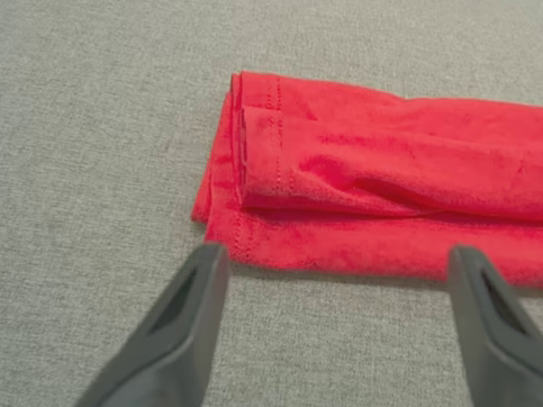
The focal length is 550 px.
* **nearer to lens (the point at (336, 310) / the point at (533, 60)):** point at (336, 310)
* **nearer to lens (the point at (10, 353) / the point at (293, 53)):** point at (10, 353)
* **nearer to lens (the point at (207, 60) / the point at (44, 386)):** point at (44, 386)
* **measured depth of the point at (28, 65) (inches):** 10.5
